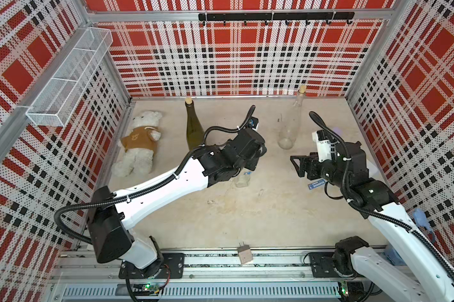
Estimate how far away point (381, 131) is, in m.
1.028
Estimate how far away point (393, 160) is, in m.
0.956
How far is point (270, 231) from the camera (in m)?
0.818
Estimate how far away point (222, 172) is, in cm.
50.4
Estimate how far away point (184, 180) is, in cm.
47.7
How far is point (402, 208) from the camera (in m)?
0.500
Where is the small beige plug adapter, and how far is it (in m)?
(245, 255), 0.753 m
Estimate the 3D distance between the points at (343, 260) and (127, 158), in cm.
82.7
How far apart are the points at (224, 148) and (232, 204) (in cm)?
40.5
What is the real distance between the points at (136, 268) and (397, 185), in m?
0.980
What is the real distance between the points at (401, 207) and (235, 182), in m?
0.558
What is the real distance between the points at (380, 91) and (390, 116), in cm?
12.0
